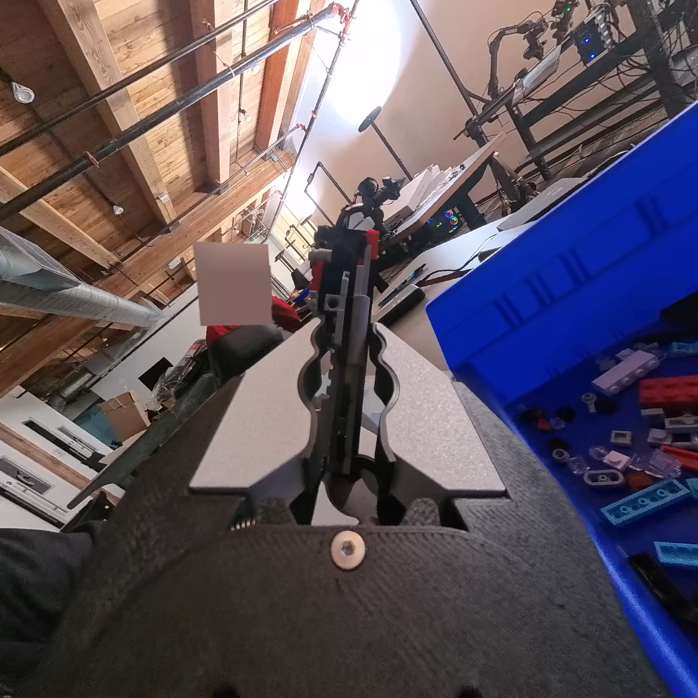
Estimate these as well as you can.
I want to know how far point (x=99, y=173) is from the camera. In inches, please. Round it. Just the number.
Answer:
140
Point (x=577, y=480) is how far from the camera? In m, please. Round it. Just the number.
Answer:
0.16
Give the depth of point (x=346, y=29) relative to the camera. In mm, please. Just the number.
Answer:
3461
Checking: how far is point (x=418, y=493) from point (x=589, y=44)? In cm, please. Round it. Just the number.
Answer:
271
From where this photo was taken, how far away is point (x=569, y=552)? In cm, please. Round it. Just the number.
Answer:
5
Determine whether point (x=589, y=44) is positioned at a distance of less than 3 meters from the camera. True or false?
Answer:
True.
